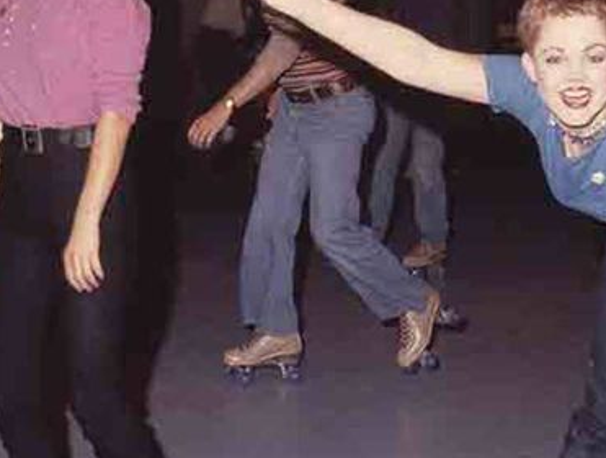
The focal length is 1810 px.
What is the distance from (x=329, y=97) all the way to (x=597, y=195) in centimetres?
256

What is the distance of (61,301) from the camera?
399 centimetres

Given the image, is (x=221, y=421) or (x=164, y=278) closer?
(x=221, y=421)

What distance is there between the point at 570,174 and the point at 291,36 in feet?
7.96

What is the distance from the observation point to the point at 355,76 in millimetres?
6365

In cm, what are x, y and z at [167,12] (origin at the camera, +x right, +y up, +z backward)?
(-89, 142, -1191)

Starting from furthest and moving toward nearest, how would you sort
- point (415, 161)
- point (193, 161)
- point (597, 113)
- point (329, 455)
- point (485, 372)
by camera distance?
point (193, 161), point (415, 161), point (485, 372), point (329, 455), point (597, 113)

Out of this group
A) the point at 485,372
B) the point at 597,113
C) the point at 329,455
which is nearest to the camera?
the point at 597,113

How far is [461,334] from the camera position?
734 centimetres

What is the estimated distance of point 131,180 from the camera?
4.06 meters

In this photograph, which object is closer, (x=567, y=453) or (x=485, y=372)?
(x=567, y=453)

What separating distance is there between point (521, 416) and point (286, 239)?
1.01 m

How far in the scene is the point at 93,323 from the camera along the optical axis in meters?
3.90

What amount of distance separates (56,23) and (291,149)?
2354mm

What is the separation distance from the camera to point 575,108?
3509mm

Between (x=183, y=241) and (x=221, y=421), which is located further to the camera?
(x=183, y=241)

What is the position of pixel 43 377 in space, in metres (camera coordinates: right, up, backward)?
(-0.58, -0.33, -4.08)

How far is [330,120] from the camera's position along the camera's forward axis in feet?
20.0

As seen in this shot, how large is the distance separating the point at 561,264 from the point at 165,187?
275 cm

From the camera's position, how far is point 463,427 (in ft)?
19.6

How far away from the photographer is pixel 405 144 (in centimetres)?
814

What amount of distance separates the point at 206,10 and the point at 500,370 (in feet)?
17.8

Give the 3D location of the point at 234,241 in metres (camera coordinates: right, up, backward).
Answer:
(-0.34, -0.06, -9.13)
